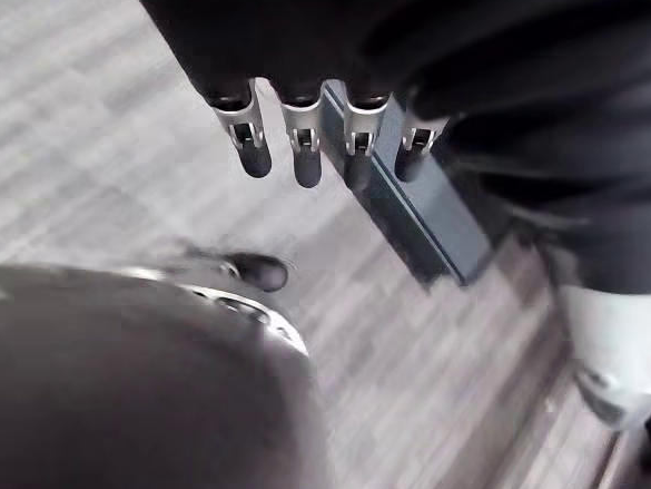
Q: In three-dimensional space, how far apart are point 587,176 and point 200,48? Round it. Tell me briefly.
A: Point 587,176 and point 200,48 sit about 8 centimeters from each other.
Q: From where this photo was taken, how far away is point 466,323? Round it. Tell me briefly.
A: The photo places point 466,323 at a depth of 77 centimeters.
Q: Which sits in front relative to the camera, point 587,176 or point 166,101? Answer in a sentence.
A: Measured from the camera, the closer of point 587,176 and point 166,101 is point 587,176.
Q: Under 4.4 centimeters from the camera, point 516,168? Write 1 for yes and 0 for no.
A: 0
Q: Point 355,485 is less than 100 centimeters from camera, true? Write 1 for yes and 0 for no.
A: 1
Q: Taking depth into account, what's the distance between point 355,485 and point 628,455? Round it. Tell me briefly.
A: distance from point 355,485 to point 628,455 is roughly 90 centimeters
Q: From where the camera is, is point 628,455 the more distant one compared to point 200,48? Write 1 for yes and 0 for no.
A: 1
